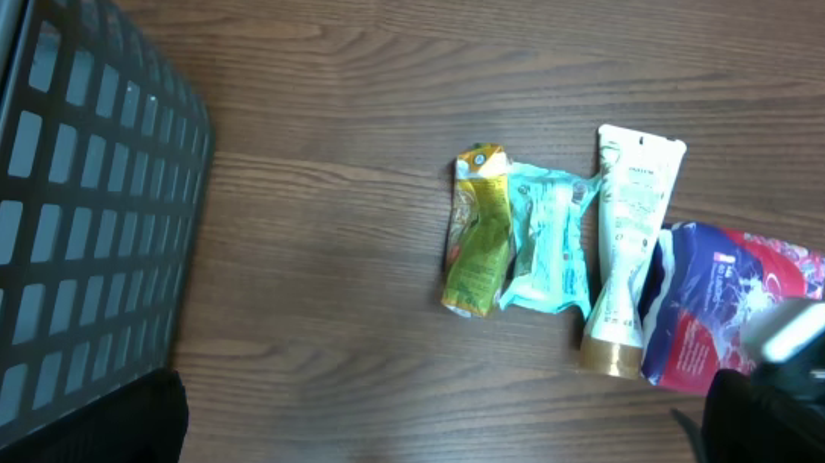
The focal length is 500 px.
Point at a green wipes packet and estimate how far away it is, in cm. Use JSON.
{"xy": [550, 196], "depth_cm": 40.4}
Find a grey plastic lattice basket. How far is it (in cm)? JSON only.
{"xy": [81, 137], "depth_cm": 22.9}
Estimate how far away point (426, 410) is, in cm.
42.9
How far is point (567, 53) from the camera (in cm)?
44.7
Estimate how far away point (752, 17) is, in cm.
45.3
